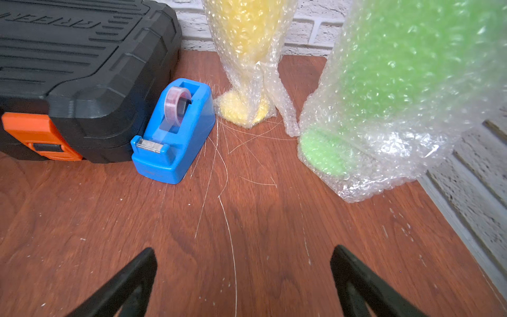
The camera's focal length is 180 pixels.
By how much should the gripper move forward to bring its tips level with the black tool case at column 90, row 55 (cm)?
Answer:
14.8
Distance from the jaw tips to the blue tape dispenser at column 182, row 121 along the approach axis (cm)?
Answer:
12.5
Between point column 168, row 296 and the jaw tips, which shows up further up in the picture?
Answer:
the jaw tips
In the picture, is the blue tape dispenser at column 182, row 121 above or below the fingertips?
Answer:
above
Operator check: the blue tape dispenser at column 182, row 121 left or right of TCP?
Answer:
left
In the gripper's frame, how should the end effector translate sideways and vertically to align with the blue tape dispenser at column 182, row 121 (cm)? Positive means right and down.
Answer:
[-6.9, -3.3]
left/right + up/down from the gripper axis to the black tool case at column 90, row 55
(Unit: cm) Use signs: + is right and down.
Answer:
[-16.5, -9.3]
